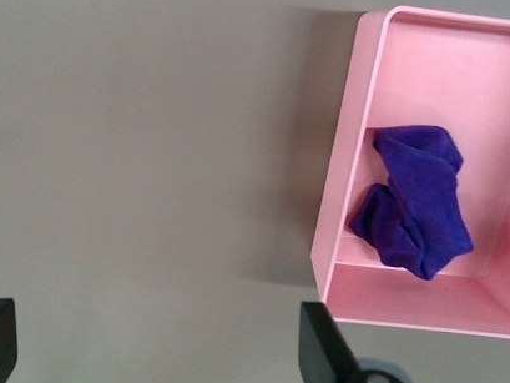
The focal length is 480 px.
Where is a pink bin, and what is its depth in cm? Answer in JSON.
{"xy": [504, 84], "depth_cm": 52.4}
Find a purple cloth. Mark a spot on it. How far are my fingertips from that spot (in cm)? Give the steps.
Where the fingertips would meet: pixel (163, 312), depth ≈ 16.4 cm
Purple cloth: pixel (409, 218), depth ≈ 52.1 cm
Ahead = object depth − fingertip depth = 52.1 − 16.4 = 35.7 cm
Right of the fingertips ≈ 24.4 cm
Down from the fingertips ≈ 2.9 cm
Straight-line distance = √(ahead² + right² + down²) = √(35.7² + 24.4² + 2.9²) = 43.3 cm
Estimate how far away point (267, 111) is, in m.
0.54
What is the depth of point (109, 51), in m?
0.52
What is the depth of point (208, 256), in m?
0.59
